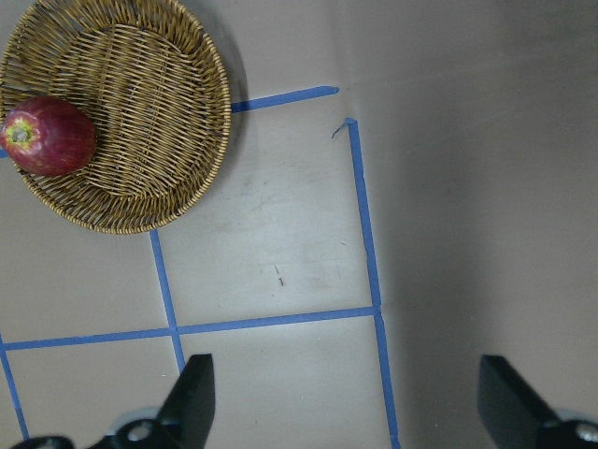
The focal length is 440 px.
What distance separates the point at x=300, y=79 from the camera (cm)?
43.9 centimetres

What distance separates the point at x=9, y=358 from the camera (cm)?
55.4 centimetres

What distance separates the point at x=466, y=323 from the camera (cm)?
46.5 centimetres

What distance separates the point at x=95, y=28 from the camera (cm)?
45.1 centimetres

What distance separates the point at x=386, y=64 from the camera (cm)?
42.5 centimetres

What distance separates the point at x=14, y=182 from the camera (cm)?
50.3 centimetres

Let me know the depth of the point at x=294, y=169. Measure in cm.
45.8 centimetres

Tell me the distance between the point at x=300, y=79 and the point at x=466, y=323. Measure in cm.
30.8 centimetres

